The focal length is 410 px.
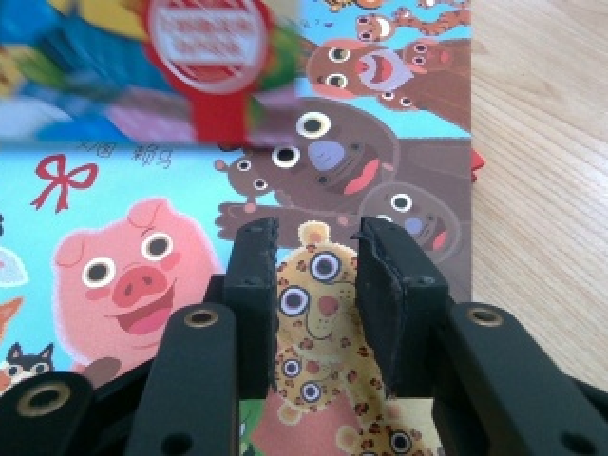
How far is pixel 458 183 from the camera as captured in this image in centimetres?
13.1

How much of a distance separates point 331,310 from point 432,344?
0.140 ft

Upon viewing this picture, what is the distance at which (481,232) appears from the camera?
0.15m

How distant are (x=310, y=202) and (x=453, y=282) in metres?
0.05

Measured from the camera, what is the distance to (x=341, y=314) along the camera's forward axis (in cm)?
11.2

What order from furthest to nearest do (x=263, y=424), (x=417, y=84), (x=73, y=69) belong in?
(x=417, y=84) > (x=73, y=69) > (x=263, y=424)

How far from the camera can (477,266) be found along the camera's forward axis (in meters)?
0.14

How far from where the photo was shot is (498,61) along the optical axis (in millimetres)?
188

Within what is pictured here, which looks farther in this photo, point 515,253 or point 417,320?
point 515,253

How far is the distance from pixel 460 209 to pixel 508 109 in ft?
0.24

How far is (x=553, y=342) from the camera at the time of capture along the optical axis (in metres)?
0.13

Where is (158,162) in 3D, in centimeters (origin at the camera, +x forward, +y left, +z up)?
(13.8, 4.9, 2.2)

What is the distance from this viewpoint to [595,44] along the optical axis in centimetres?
19.2

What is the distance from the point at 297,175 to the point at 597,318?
0.10 meters

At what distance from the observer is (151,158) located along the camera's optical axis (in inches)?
5.45

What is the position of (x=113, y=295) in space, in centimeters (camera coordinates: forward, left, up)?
(11.6, 5.5, -1.9)

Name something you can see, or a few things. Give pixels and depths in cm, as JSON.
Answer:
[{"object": "animal book", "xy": [120, 257], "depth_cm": 12.1}]

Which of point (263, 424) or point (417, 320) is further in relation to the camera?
point (263, 424)
